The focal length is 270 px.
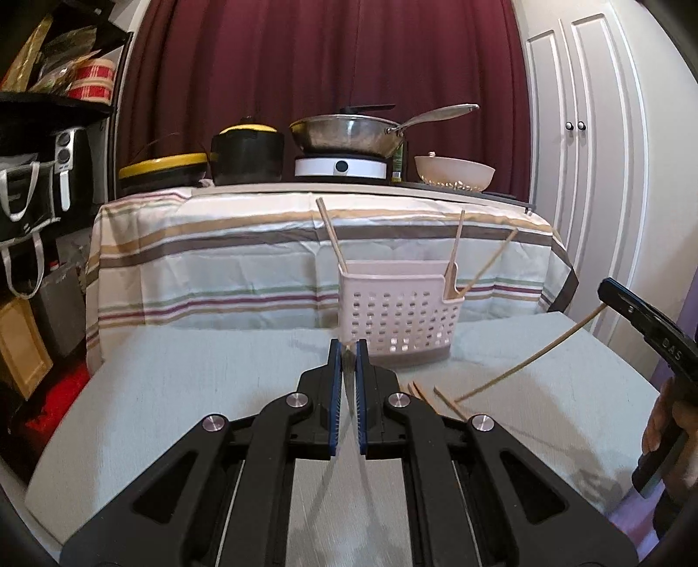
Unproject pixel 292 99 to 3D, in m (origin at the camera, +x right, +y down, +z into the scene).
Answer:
(-0.219, -0.700, 0.840)

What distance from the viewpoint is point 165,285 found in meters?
0.495

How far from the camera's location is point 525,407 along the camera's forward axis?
28.4 centimetres

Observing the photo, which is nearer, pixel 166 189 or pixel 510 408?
pixel 510 408

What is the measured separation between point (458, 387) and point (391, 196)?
1.416 ft

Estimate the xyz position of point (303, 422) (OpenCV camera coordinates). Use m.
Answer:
(-0.013, 0.041, 0.071)

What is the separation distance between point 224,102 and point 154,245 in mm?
691

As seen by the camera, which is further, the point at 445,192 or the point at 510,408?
the point at 445,192

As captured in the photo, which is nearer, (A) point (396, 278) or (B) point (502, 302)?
(A) point (396, 278)

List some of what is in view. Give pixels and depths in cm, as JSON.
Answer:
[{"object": "white perforated basket", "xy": [398, 318], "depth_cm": 35.7}, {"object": "black pot", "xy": [247, 152], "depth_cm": 59.1}, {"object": "wok", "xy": [349, 135], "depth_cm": 55.9}, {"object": "striped cloth", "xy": [218, 261], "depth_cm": 51.2}, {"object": "grey table", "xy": [196, 393], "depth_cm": 29.5}, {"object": "bowl", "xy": [453, 172], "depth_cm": 59.0}]

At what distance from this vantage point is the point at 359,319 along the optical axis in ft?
1.156

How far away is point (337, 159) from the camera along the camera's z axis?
58.1 cm

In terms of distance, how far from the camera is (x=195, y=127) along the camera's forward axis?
80.2cm

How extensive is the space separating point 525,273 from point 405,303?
1.473ft

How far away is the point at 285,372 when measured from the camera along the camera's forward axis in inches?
14.12

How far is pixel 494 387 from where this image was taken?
33.1 cm

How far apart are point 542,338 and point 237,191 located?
73.2cm

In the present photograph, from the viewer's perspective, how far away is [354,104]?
2.856ft
